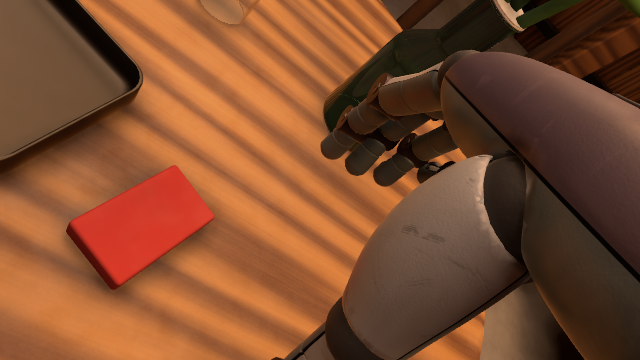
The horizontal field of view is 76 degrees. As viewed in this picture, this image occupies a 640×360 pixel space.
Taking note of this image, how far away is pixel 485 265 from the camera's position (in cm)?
8.0

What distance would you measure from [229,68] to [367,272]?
0.381 meters

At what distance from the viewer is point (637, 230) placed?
0.056 meters

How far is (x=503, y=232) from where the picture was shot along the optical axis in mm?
78

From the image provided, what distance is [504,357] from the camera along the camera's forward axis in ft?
4.344

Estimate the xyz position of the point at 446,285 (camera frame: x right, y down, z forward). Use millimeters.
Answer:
(26, 22, 84)

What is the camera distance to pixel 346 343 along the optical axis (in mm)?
103

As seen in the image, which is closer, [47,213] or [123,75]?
[47,213]

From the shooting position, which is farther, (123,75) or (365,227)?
(365,227)

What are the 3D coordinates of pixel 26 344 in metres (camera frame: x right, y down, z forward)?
(-0.182, 0.102, 0.254)

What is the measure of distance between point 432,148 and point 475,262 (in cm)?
12.9

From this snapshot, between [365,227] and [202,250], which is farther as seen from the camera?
[365,227]

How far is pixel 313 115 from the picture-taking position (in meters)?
0.482

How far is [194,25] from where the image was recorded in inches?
16.85

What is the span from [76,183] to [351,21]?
445mm

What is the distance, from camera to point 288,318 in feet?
1.197

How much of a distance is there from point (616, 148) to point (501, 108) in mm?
27

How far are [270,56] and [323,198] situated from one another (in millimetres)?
178

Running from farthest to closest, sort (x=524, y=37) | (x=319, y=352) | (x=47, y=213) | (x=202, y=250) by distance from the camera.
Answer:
(x=524, y=37), (x=202, y=250), (x=47, y=213), (x=319, y=352)

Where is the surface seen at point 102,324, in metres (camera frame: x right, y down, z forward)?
(-0.149, 0.099, 0.281)

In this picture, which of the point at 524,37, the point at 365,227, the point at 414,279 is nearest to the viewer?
the point at 414,279

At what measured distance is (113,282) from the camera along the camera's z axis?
0.911ft

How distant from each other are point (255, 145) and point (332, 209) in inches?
4.23
